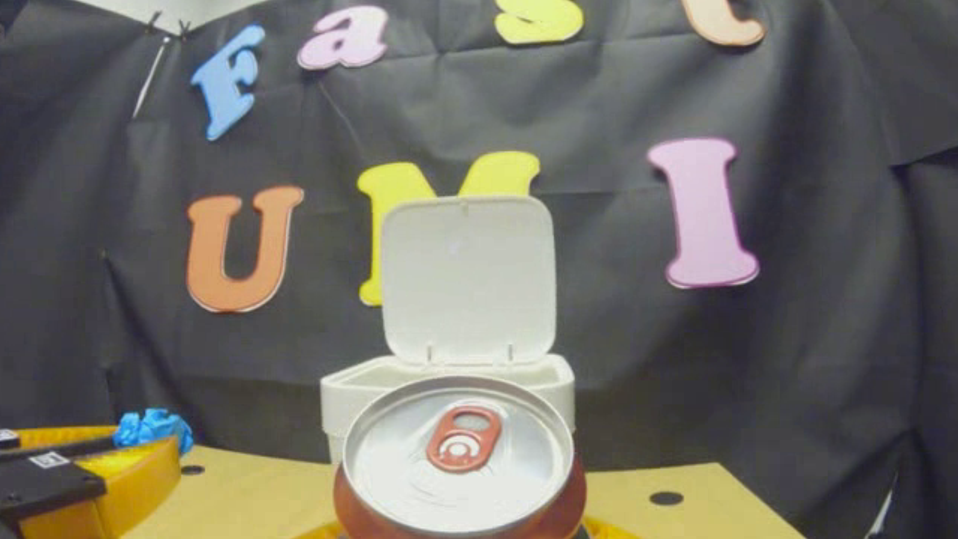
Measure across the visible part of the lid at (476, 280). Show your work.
True size ≈ 19.0 cm
Edges: (382, 280), (554, 280)
Size in the image = 554 - 382 = 172 px
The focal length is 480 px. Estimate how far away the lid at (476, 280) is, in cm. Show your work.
Distance = focal length * true size / size in the image = 480 * 19.0 / 172 = 53.0 cm
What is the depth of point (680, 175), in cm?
75.1
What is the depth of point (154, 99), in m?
0.964
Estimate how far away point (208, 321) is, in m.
0.939
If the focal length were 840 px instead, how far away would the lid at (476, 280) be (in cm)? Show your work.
Distance = focal length * true size / size in the image = 840 * 19.0 / 172 = 92.8 cm
